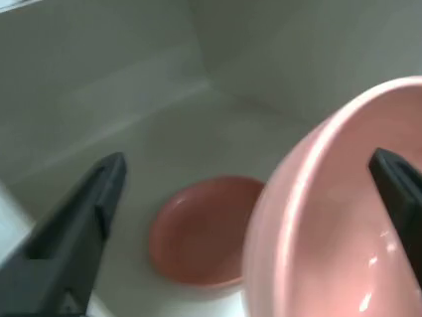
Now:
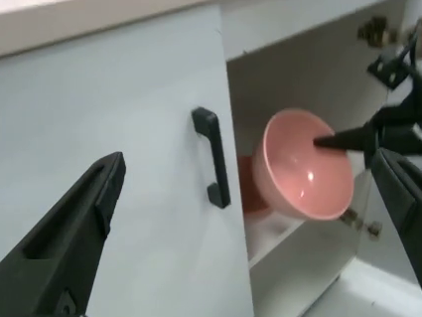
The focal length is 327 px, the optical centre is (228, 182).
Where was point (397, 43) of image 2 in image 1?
out of view
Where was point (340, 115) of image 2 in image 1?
hidden
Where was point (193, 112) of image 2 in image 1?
out of view
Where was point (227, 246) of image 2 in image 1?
out of view
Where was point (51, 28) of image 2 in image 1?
out of view
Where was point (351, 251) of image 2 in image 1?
hidden
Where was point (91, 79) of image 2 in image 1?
out of view
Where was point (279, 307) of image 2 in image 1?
out of view
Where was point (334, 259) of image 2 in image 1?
hidden
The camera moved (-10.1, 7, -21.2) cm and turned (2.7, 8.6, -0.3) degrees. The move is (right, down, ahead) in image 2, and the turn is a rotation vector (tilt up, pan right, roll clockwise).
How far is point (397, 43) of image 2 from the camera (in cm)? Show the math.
Same point in image 1: out of view, so can't triangulate
Depth ≈ 52.7 cm
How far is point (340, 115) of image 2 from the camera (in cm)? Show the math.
Same point in image 1: hidden, so can't triangulate
Depth ≈ 66.9 cm
